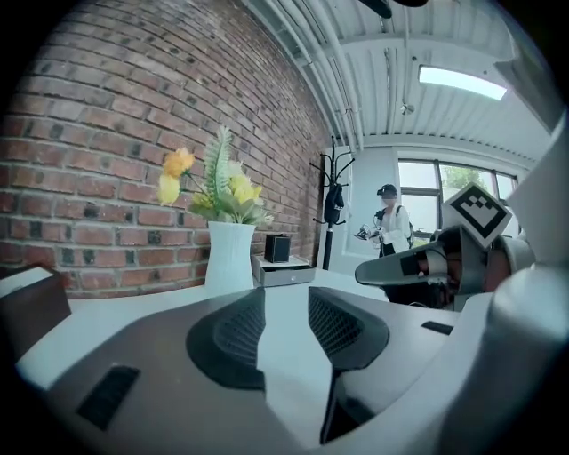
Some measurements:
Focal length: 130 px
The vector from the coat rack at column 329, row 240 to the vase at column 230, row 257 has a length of 97.0 cm.
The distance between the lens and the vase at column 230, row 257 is 20.5 cm.
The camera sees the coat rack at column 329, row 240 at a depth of 106.6 cm.
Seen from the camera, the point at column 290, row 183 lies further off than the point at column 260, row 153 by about 28.5 cm.
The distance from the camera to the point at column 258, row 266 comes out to 56.4 cm.
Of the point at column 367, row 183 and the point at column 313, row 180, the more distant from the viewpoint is the point at column 367, row 183.
